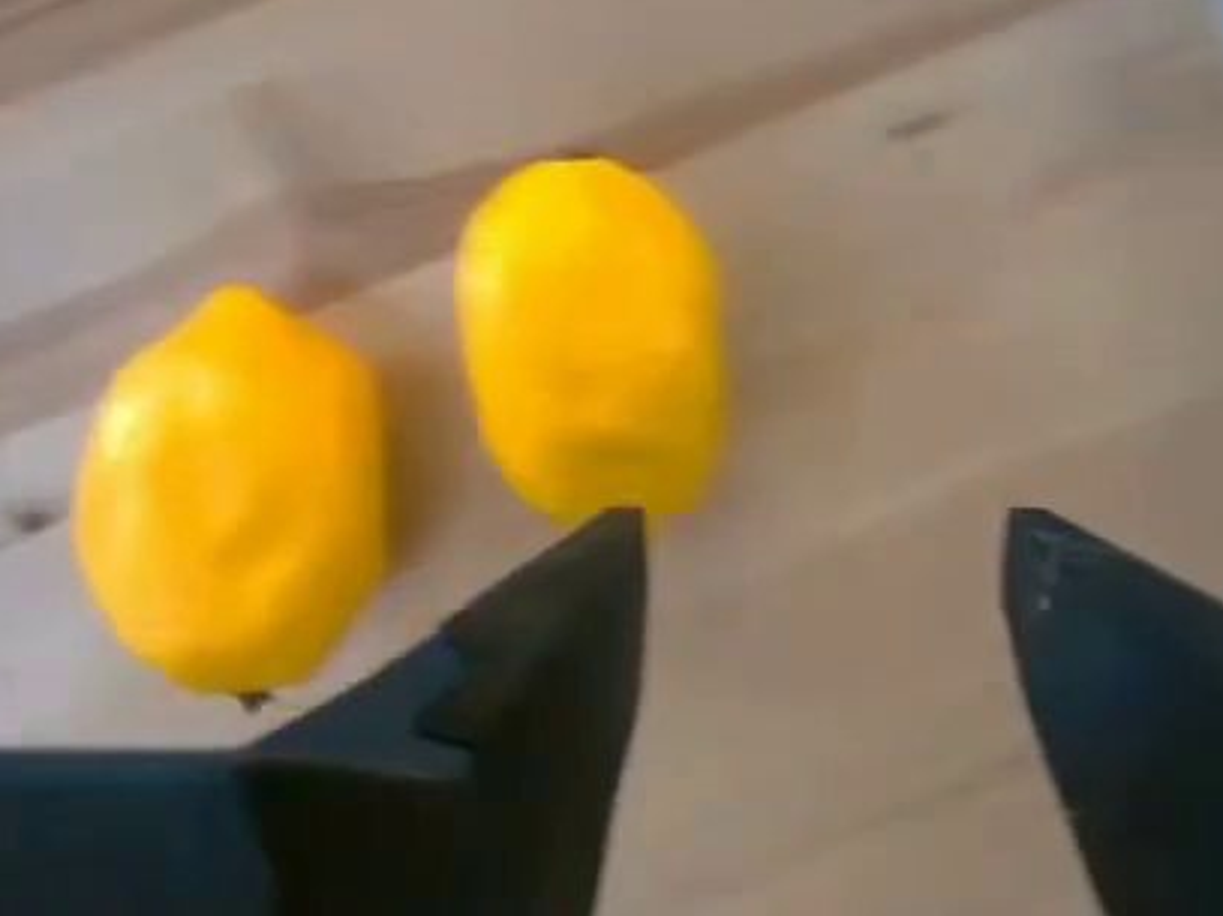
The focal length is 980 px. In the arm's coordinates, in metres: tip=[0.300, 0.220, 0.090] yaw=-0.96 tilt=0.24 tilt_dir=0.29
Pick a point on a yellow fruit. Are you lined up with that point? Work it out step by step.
Yellow fruit: pixel (232, 536)
Going straight down, the gripper lands at: (762, 421)
Error right in the picture ≈ -0.091 m
Error up in the picture ≈ -0.011 m
Picture right, in the arm's axes = (cos(yaw), sin(yaw)) = (cos(-0.96), sin(-0.96)) = (0.574, -0.819)
Picture up, in the arm's axes = (-sin(yaw), cos(yaw)) = (0.819, 0.574)
Move = error right × picture right + error up × picture up = -0.091 × (0.574, -0.819) + (-0.011) × (0.819, 0.574) = (-0.061, 0.068) m
Target = tip + move = (0.300, 0.220) + (-0.061, 0.068) = (0.239, 0.288) m
Length of the move = √((-0.061)² + 0.068²) = 0.091 m
Lined up (within 0.02 m)? 0.091 ≥ 0.02, so no
